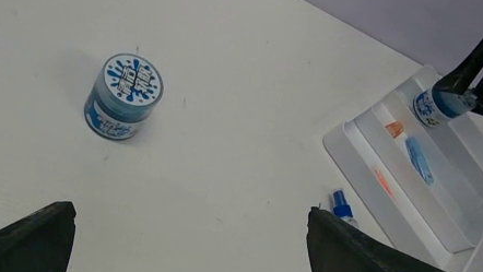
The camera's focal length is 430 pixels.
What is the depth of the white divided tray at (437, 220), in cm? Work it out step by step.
Actual span ≈ 26.9 cm
Edges: (378, 103), (477, 243)
Apparent span = √((477 − 378)² + (243 − 103)²) = 171 px
Distance from the camera = focal length × actual span ÷ apparent span = 430 × 26.9 ÷ 171 = 67.6 cm
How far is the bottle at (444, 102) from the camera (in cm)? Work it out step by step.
Actual span ≈ 5.3 cm
Edges: (437, 89), (452, 118)
Apparent span = √((452 − 437)² + (118 − 89)²) = 33 px
Distance from the camera = focal length × actual span ÷ apparent span = 430 × 5.3 ÷ 33 = 69.1 cm
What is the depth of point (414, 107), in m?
0.735
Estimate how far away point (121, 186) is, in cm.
44.4
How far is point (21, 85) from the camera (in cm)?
43.7
